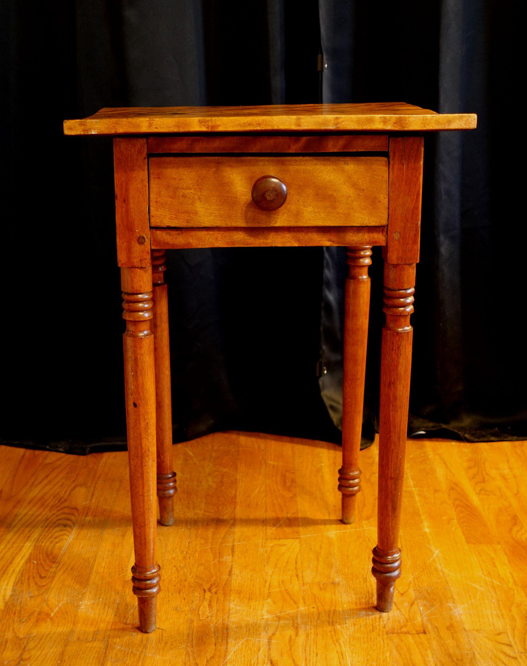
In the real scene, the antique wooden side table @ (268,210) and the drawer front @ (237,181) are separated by 0.2 ft, point to point.
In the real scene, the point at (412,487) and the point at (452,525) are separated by 0.5 ft, point to point.
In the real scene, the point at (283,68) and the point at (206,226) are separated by 2.4 ft, point to point.
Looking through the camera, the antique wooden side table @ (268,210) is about 5.1 ft away.
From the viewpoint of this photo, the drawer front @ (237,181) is 5.1 ft away.
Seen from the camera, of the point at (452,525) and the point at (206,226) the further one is the point at (452,525).
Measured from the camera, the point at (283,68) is 7.3 ft away.
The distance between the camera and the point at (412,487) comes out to 6.9 ft.
